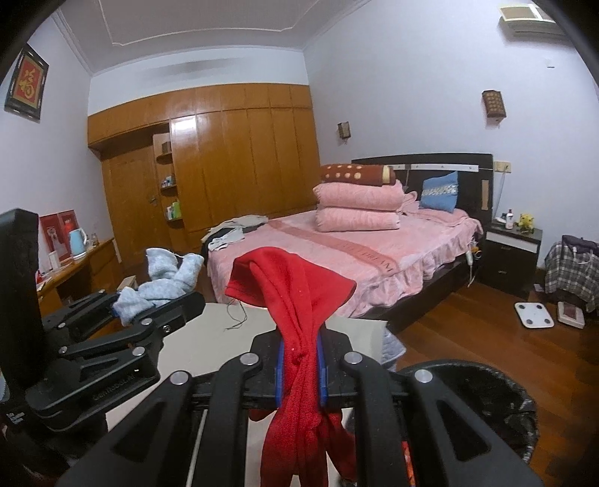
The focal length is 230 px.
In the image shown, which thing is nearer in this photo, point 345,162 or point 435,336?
point 435,336

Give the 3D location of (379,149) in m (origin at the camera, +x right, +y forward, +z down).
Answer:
(0.987, 2.519, -1.318)

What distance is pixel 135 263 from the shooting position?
314.0cm

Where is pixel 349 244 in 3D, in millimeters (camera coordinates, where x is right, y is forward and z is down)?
(287, 1315, -64)

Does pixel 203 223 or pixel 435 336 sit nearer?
pixel 435 336

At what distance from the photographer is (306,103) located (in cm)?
329.9

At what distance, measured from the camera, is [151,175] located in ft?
9.689

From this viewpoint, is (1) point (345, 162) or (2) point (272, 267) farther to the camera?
(1) point (345, 162)

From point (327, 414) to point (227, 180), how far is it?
11.169ft

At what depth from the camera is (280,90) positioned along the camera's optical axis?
3045 mm

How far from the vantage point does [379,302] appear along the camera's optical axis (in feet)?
3.298

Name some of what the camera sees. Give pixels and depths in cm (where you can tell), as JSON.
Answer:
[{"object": "red cloth", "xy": [295, 300], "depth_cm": 10.4}, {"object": "black bin", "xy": [482, 378]}]

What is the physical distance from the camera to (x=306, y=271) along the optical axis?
118 millimetres

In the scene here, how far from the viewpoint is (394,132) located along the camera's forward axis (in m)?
2.236

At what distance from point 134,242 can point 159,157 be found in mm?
1448

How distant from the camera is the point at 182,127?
2559 millimetres

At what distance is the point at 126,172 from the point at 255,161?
217.8 centimetres

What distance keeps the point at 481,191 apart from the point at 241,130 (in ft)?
10.317
